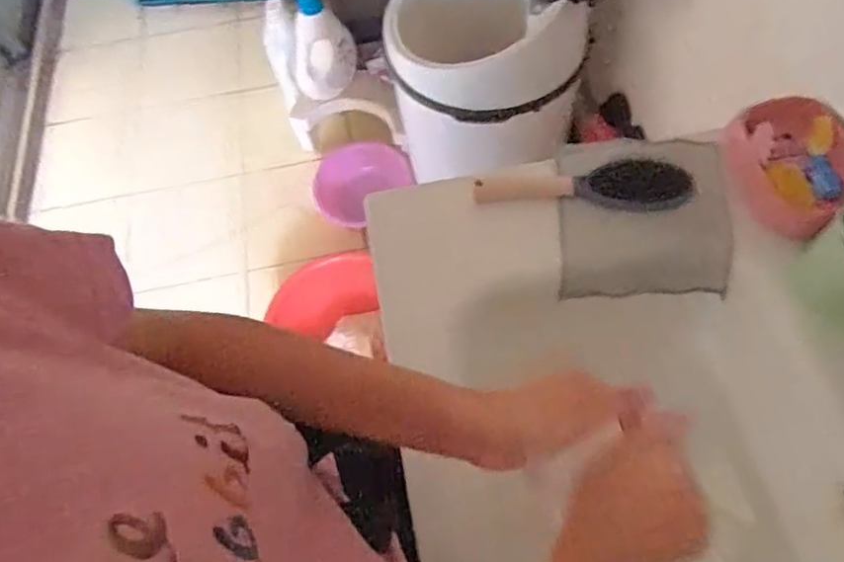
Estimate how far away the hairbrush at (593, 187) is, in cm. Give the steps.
Edge pixels: (472, 186), (695, 186)
Real size across the line of sight ~ 23.9 cm
Size in the image = 695 - 472 = 223 px
Focal length ~ 630 px
Depth = focal length * real size / size in the image = 630 * 23.9 / 223 = 67.5 cm
